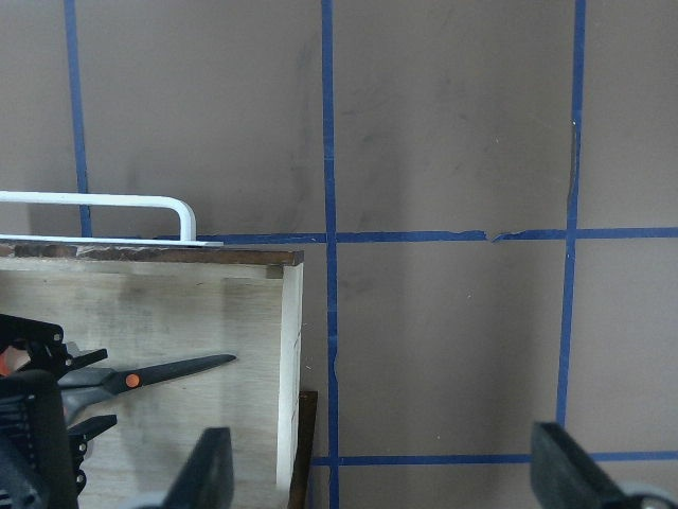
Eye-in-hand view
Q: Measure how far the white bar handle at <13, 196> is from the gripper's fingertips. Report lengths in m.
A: 0.317
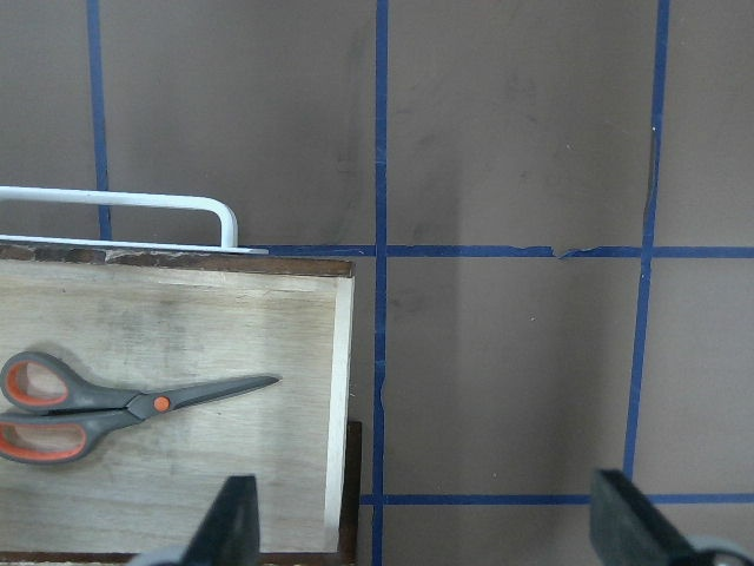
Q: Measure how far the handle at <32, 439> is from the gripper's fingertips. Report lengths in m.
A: 0.328
